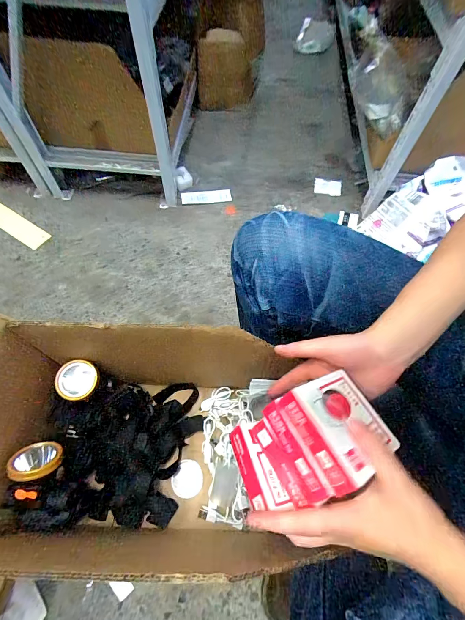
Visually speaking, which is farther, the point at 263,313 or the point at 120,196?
the point at 120,196

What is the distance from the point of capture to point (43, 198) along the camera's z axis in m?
1.040

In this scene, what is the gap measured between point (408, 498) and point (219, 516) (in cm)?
27.3

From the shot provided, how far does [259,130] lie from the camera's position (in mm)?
1045

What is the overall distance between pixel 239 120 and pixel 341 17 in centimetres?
75.2

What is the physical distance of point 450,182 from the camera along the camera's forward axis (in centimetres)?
86.3

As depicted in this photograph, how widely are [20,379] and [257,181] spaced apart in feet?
3.068

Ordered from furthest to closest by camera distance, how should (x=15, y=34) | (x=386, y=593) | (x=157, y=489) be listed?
(x=15, y=34), (x=157, y=489), (x=386, y=593)

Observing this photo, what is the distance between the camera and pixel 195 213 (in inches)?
38.89

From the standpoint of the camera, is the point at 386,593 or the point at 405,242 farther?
the point at 405,242

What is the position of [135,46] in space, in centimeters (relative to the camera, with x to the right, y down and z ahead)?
(-22.3, -60.9, 70.5)

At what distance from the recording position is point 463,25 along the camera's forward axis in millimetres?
594

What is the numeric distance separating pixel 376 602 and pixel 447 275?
0.300 meters

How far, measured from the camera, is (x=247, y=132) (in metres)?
1.083

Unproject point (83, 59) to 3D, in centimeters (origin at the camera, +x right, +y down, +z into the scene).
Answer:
(-35.8, -60.1, 73.1)

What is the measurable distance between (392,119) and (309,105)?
0.340 meters

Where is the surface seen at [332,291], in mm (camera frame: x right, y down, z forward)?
(111, -20, 337)

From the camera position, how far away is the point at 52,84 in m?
0.840

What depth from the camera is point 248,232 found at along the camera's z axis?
35.1 cm

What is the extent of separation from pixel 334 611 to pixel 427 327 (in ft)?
0.878

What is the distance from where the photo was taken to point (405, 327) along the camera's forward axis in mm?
300

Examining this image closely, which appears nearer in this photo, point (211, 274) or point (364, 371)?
point (364, 371)

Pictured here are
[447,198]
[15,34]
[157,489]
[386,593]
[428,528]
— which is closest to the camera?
[428,528]
